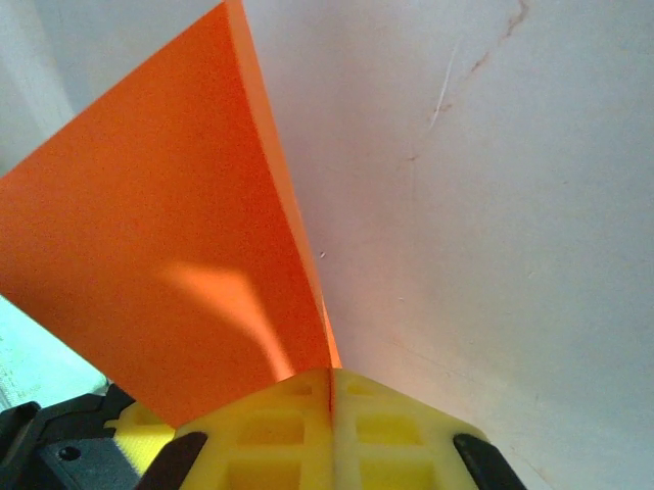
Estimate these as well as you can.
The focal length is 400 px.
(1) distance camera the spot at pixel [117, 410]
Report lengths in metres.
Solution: 0.130 m.
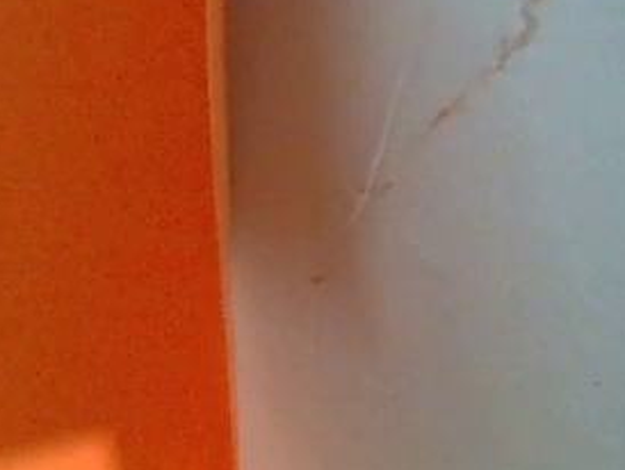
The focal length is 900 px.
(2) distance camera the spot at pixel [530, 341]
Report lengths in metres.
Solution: 0.076 m.
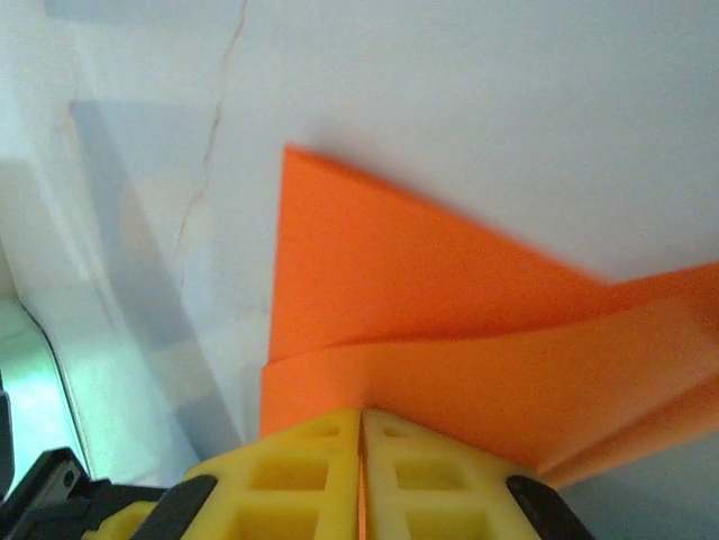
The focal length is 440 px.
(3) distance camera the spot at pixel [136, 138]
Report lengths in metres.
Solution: 0.156 m.
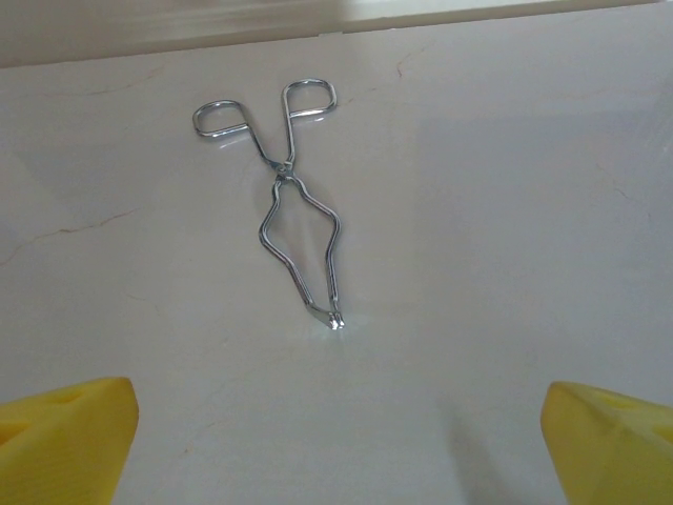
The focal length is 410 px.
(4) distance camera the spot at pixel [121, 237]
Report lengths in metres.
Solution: 0.238 m.
